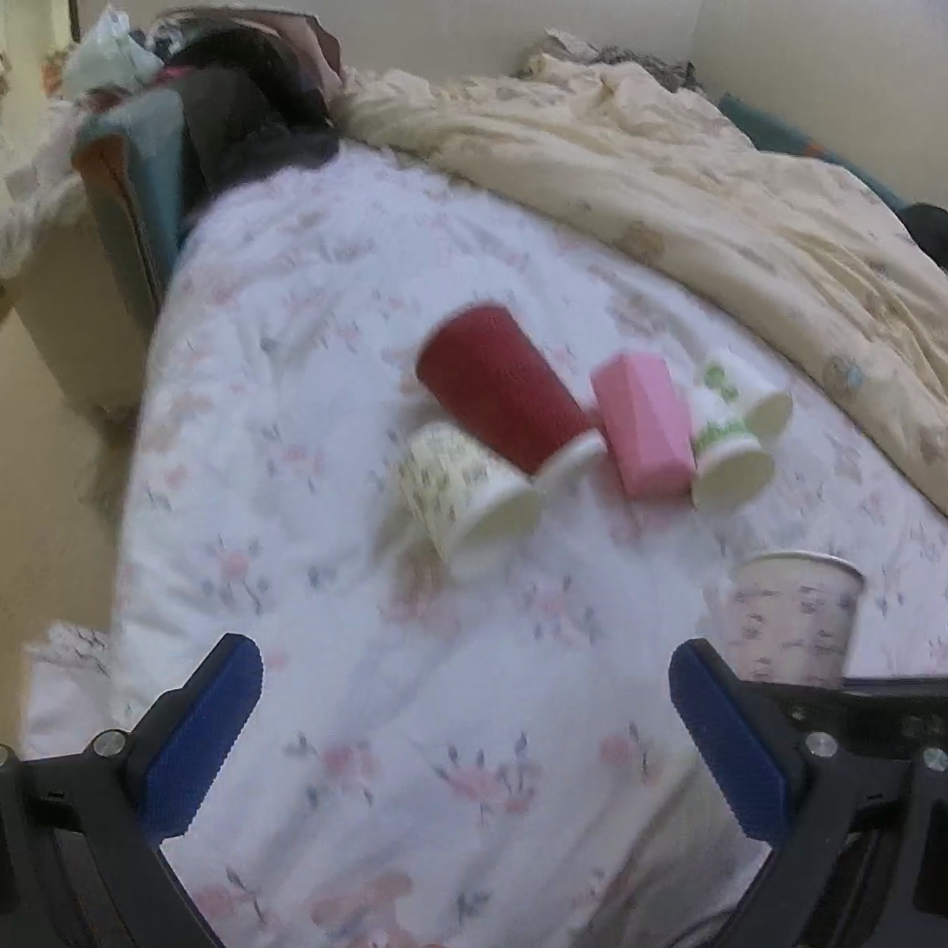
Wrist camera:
Q1. Hey, how wide's the patterned white cup at <471, 499>? I need it in centimeters. A rough figure will do. Reply in plain English.
A1. I'd estimate 6 cm.

Q2. The length of the patterned white cup at <471, 499> is what? I need it in centimeters. A rough figure will do. Reply in plain English.
A2. 9 cm, roughly.

Q3. Which one is more in the foreground, the patterned white cup at <471, 499> or the cream blanket at <784, 242>? Reply in plain English.
A3. The patterned white cup is closer.

